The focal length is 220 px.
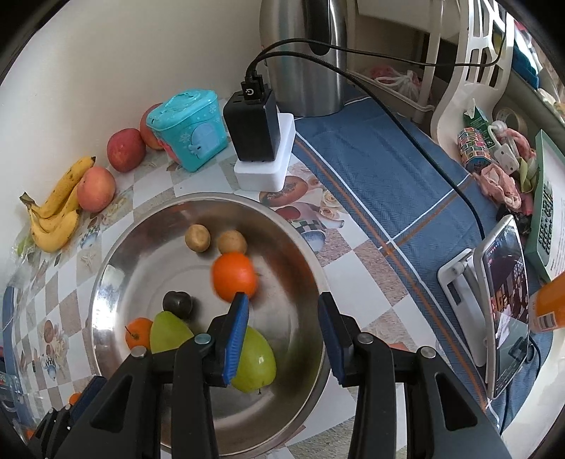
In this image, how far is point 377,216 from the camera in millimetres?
198

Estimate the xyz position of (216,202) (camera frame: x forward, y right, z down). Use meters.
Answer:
(0.189, -0.059, -0.037)

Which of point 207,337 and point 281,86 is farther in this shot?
point 281,86

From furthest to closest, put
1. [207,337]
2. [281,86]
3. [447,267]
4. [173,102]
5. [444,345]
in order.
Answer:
[281,86], [173,102], [447,267], [444,345], [207,337]

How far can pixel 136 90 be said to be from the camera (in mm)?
249

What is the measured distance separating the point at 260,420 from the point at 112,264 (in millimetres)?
203

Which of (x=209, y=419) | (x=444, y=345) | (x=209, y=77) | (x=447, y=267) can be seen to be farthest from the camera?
(x=209, y=77)

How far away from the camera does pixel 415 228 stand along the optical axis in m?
0.19

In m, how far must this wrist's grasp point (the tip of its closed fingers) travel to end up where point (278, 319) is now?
0.04

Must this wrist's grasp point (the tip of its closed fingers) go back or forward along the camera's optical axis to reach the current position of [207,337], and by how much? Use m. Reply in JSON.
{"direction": "back", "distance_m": 0.051}

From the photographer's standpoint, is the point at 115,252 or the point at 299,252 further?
the point at 115,252

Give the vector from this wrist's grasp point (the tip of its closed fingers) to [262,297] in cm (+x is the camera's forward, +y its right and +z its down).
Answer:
(4.6, -1.7, 0.9)

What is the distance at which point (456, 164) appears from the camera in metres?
0.22

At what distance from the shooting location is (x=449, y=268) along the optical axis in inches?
6.13

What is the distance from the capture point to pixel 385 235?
18.8 cm

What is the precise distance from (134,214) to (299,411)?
0.927ft

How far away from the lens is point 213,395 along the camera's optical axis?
0.14m

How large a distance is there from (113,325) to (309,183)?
0.856 feet

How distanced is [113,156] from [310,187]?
313mm

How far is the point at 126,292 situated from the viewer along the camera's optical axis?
18.4cm

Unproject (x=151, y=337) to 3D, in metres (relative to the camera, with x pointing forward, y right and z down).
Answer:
(0.136, -0.102, 0.073)

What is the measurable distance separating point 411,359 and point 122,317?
0.25m

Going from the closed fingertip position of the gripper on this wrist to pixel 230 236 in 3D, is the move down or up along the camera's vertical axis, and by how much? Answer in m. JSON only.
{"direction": "up", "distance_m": 0.042}

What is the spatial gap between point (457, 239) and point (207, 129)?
1.019 feet

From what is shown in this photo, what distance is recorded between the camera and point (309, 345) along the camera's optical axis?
0.14m

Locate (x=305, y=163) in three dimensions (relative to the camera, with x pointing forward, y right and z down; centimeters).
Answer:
(24.0, 2.8, -9.3)
